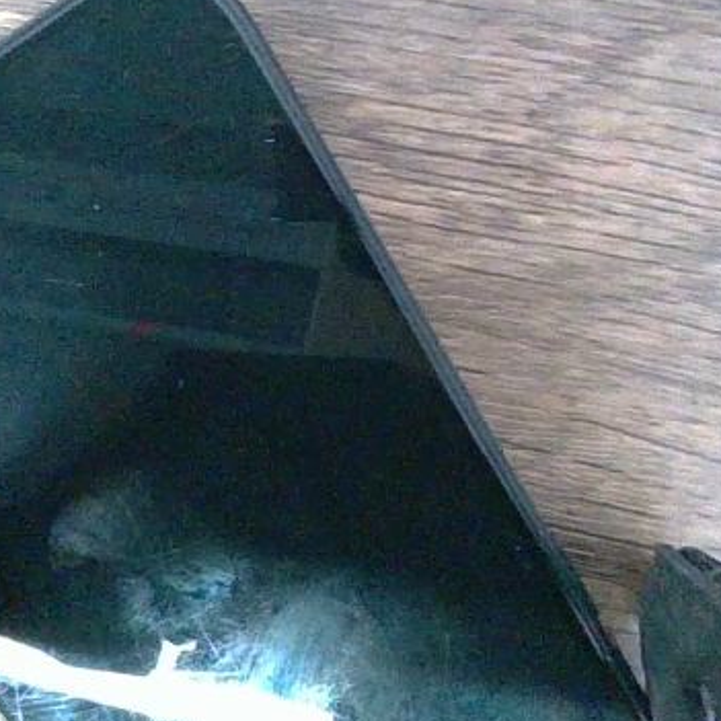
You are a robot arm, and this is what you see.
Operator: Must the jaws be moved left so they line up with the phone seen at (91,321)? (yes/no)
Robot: yes
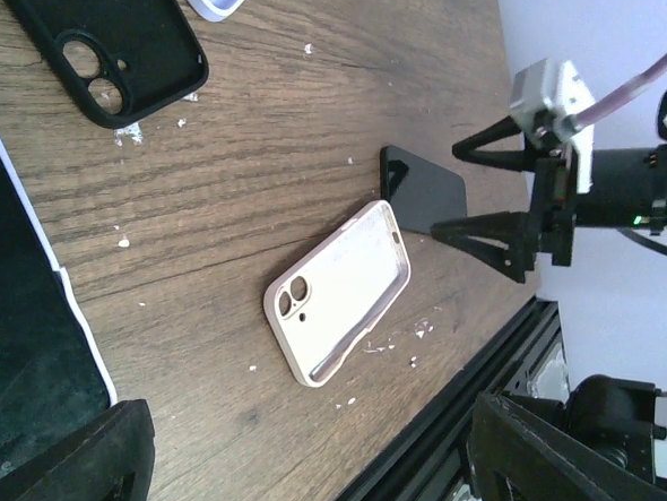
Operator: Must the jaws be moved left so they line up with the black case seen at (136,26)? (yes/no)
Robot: yes
